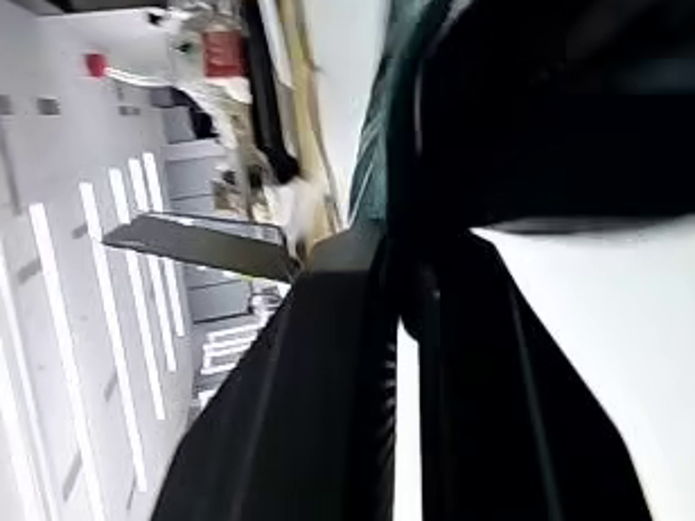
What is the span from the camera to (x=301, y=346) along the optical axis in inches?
2.70

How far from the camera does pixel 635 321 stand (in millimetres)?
117

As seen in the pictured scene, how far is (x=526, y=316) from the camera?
0.07 metres

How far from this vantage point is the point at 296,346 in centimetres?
6.9

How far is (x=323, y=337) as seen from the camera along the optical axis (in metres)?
0.07

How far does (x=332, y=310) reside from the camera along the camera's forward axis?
0.238 feet
